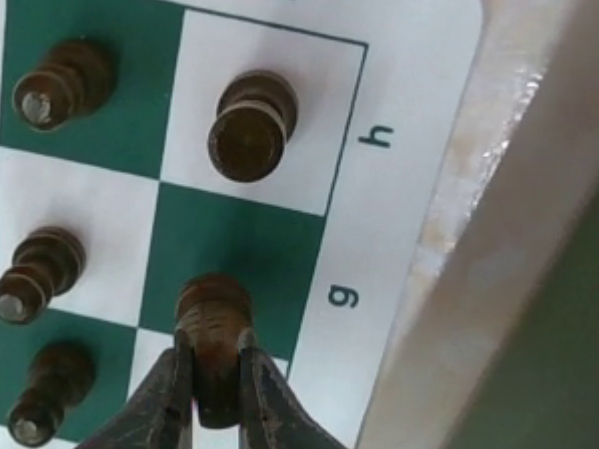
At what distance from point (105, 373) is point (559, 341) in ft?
0.342

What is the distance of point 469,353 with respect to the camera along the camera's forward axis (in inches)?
7.24

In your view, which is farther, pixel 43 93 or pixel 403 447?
pixel 403 447

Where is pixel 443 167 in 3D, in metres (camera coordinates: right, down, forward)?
(0.030, -0.012, 0.169)

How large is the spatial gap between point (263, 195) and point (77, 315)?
5.4 cm

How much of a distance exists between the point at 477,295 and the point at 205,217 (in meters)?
0.063

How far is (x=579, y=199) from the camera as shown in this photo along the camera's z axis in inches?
6.72

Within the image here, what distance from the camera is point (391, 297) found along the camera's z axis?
0.178m

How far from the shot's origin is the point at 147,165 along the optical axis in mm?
170

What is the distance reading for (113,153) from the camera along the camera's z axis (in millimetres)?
169

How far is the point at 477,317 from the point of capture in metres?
0.181

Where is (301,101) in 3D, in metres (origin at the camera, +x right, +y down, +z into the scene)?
(0.000, -0.025, 0.164)

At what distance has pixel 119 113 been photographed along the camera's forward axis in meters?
0.166

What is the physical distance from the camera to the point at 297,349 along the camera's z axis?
0.603 ft

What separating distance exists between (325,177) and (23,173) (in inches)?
2.63

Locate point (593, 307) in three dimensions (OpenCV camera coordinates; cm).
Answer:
(5.4, 1.5, 14.8)

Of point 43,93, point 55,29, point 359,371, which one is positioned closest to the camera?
point 43,93

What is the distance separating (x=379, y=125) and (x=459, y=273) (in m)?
0.039

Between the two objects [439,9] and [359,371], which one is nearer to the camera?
[439,9]

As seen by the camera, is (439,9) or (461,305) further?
(461,305)

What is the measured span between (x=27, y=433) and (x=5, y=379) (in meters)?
0.031

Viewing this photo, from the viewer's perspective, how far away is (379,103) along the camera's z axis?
16.4 cm

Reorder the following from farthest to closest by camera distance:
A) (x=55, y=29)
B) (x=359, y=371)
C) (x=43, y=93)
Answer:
(x=359, y=371), (x=55, y=29), (x=43, y=93)
